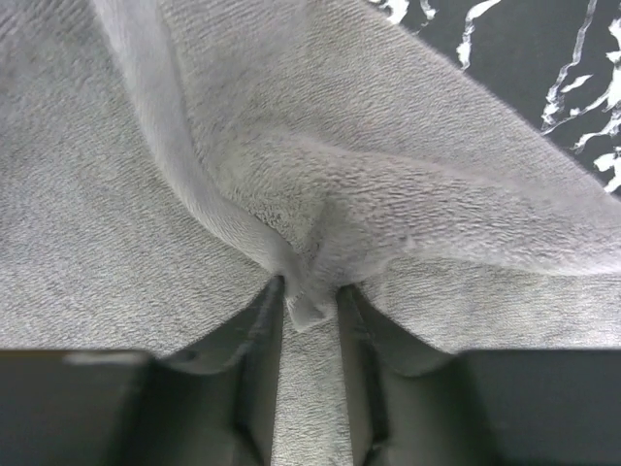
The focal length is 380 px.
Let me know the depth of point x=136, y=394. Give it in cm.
3.3
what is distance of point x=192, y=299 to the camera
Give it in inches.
6.3
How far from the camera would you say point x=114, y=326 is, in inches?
6.3
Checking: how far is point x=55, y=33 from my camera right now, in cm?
13.4
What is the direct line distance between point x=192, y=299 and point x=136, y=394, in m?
0.132
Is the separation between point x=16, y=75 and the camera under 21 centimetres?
yes
